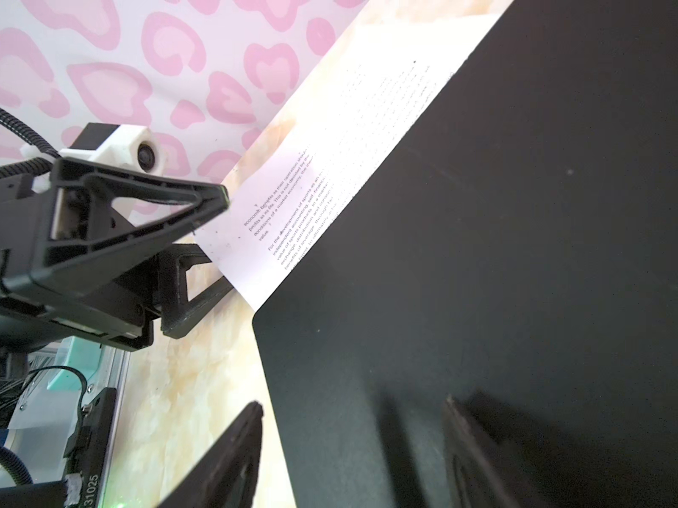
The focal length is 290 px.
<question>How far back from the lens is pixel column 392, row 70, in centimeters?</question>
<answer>The depth of pixel column 392, row 70 is 18.3 centimetres.</answer>
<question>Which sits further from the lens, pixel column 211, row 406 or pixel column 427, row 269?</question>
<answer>As for pixel column 427, row 269 and pixel column 211, row 406, the farther away is pixel column 211, row 406.</answer>
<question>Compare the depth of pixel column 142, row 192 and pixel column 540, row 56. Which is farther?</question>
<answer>Of the two, pixel column 142, row 192 and pixel column 540, row 56, the farther is pixel column 142, row 192.</answer>
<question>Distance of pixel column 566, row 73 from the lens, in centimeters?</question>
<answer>The range from the camera to pixel column 566, row 73 is 10.7 centimetres.</answer>
